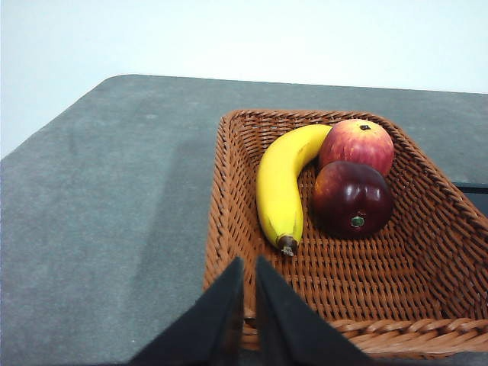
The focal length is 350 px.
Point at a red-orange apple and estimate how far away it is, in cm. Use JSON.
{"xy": [357, 143], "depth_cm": 31.2}
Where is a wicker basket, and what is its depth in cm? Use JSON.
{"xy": [229, 197], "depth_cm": 25.5}
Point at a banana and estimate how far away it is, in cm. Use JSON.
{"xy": [283, 184], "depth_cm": 29.1}
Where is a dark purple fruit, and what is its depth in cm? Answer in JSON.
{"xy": [352, 197], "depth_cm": 26.8}
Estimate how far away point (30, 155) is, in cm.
40.4
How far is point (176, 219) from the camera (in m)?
0.32
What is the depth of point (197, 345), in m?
0.07
